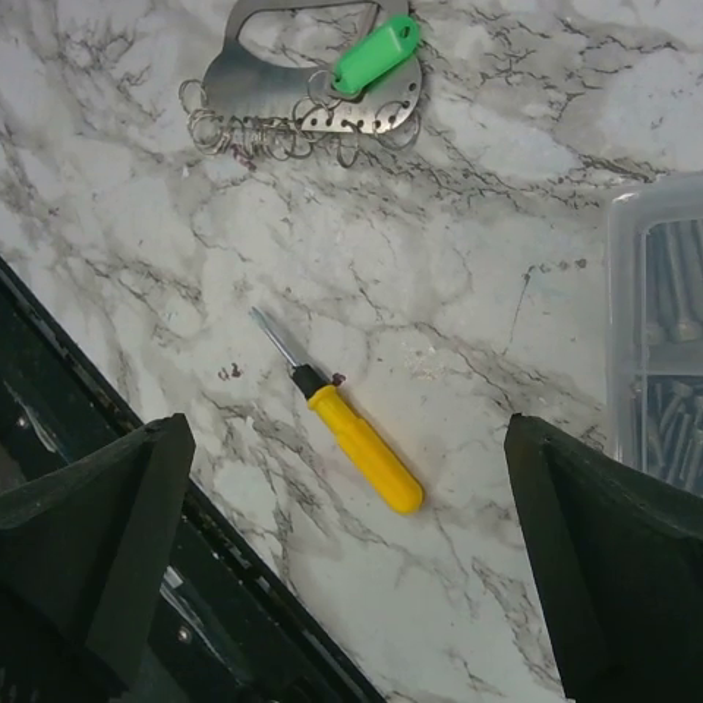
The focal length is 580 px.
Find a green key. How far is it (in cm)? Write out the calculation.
Pixel: (390, 44)
Edge pixels: (333, 87), (416, 25)
Apparent size = √((416 - 333)² + (87 - 25)²) = 104 px
Actual size ≈ 5.1 cm
Depth = focal length · actual size / apparent size = 580 · 5.1 / 104 = 28.4 cm
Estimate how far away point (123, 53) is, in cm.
38.8
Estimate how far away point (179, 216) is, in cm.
37.9
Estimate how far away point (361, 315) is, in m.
0.315
